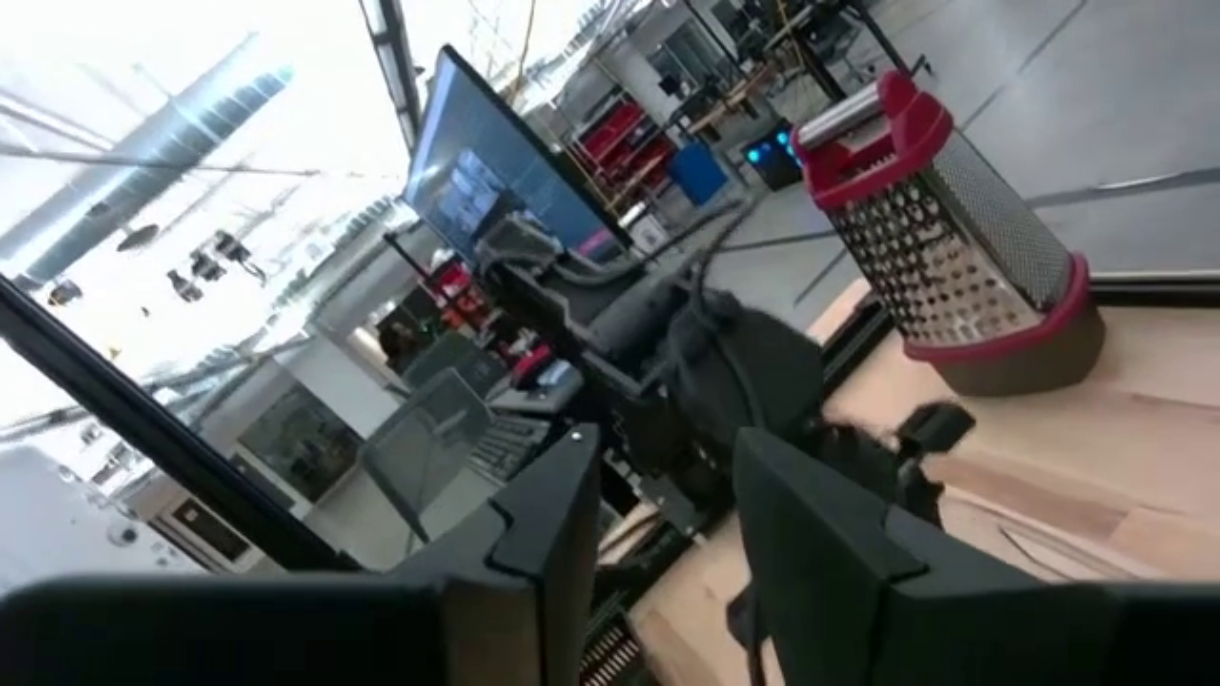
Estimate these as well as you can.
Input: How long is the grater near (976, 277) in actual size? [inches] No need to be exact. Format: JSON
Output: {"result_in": 12}
